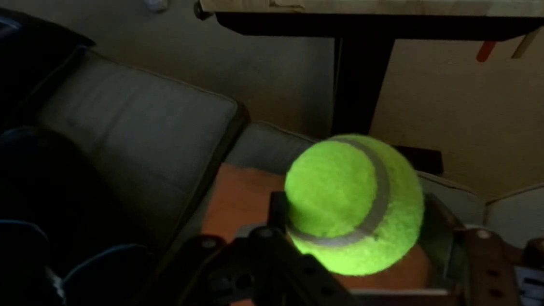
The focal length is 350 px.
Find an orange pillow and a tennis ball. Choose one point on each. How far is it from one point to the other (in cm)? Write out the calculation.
Orange pillow: pixel (237, 209), depth ≈ 58.9 cm
Tennis ball: pixel (351, 185), depth ≈ 14.6 cm
Gap across the image ≈ 11.8 cm
Depth gap = 58.9 - 14.6 = 44.3 cm
Straight-line distance = √(gap across the image² + depth gap²) = √(11.8² + 44.3²) = 45.8 cm
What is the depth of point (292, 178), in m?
0.16
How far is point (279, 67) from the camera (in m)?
1.47
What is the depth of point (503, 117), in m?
1.28
